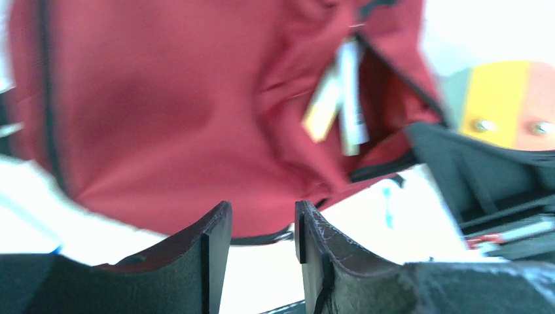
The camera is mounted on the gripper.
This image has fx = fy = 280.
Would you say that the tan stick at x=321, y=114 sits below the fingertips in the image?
No.

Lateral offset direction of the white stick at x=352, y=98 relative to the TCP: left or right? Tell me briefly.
Confirmed: right.

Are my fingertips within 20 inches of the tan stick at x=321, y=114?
yes

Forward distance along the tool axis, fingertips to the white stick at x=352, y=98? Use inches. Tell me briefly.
About 6.0 inches, forward only.

